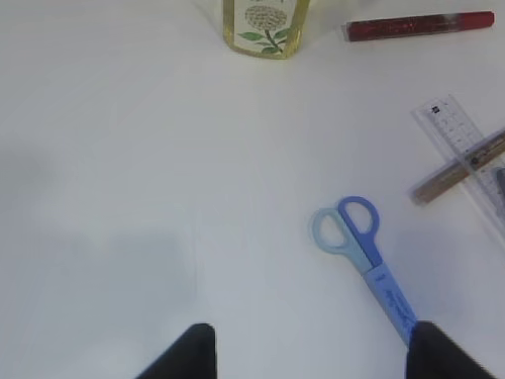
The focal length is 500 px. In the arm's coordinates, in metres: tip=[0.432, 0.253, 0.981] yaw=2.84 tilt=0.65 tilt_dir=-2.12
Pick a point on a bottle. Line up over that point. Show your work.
Bottle: pixel (261, 27)
Where the gripper would land: (245, 356)
Error right in the image ≈ -0.001 m
Error up in the image ≈ 0.226 m
Image right, in the arm's axes = (cos(yaw), sin(yaw)) = (cos(2.84), sin(2.84)) = (-0.955, 0.297)
Image up, in the arm's axes = (-sin(yaw), cos(yaw)) = (-0.297, -0.955)
Move = error right × image right + error up × image up = -0.001 × (-0.955, 0.297) + 0.226 × (-0.297, -0.955) = (-0.066, -0.216) m
Goal = tip + move = (0.432, 0.253) + (-0.066, -0.216) = (0.366, 0.037) m
Distance to move = √((-0.066)² + (-0.216)²) = 0.226 m
Lined up to begin with (within 0.02 m)? 0.226 ≥ 0.02, so no
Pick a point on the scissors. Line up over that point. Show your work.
Scissors: pixel (358, 248)
Where the gripper would land: (245, 356)
Error right in the image ≈ 0.076 m
Error up in the image ≈ 0.076 m
Image right, in the arm's axes = (cos(yaw), sin(yaw)) = (cos(2.84), sin(2.84)) = (-0.955, 0.297)
Image up, in the arm's axes = (-sin(yaw), cos(yaw)) = (-0.297, -0.955)
Move = error right × image right + error up × image up = 0.076 × (-0.955, 0.297) + 0.076 × (-0.297, -0.955) = (-0.095, -0.050) m
Goal = tip + move = (0.432, 0.253) + (-0.095, -0.050) = (0.337, 0.203) m
Distance to move = √((-0.095)² + (-0.050)²) = 0.107 m
Lined up to begin with (within 0.02 m)? 0.107 ≥ 0.02, so no
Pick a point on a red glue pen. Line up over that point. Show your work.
Red glue pen: pixel (451, 22)
Where the gripper would land: (245, 356)
Error right in the image ≈ 0.160 m
Error up in the image ≈ 0.273 m
Image right, in the arm's axes = (cos(yaw), sin(yaw)) = (cos(2.84), sin(2.84)) = (-0.955, 0.297)
Image up, in the arm's axes = (-sin(yaw), cos(yaw)) = (-0.297, -0.955)
Move = error right × image right + error up × image up = 0.160 × (-0.955, 0.297) + 0.273 × (-0.297, -0.955) = (-0.234, -0.213) m
Goal = tip + move = (0.432, 0.253) + (-0.234, -0.213) = (0.198, 0.040) m
Distance to move = √((-0.234)² + (-0.213)²) = 0.316 m
Lined up to begin with (within 0.02 m)? 0.316 ≥ 0.02, so no
